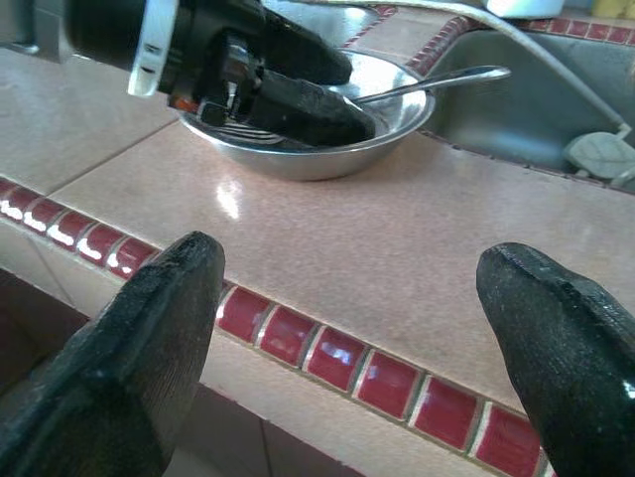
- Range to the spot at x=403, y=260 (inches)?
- 6.7 inches
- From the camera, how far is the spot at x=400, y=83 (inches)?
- 9.5 inches
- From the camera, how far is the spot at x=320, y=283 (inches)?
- 6.4 inches
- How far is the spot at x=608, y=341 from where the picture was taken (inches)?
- 2.4 inches
